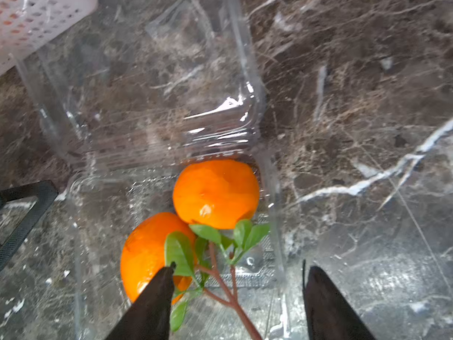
1. Determine the lateral and vertical displacement of the end effector required to align it with the container at (145, 87) in the gripper's frame.
1) left 0.095 m / up 0.016 m
2) right 0.095 m / up 0.016 m
1) left 0.095 m / up 0.016 m
2. Sideways adjustment for the green leafy twig at (249, 234)?
Right 0.007 m.
3. What's the along-axis gap between the gripper tips and the container at (145, 87)?
1) 0.184 m
2) 0.537 m
3) 0.376 m
4) 0.263 m
1) 0.184 m
